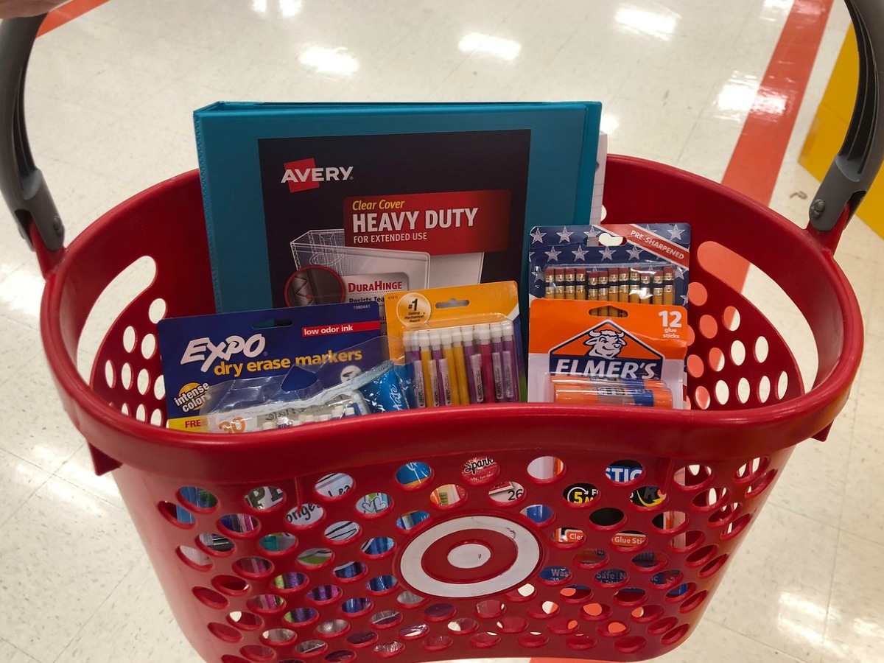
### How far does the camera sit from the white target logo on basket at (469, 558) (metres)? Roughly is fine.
0.71 m.

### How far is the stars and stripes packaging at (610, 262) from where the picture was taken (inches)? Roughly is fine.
32 in.

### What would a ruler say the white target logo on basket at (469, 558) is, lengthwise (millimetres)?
84 mm.

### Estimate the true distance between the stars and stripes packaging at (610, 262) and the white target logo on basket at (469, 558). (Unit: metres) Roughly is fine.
0.24 m.

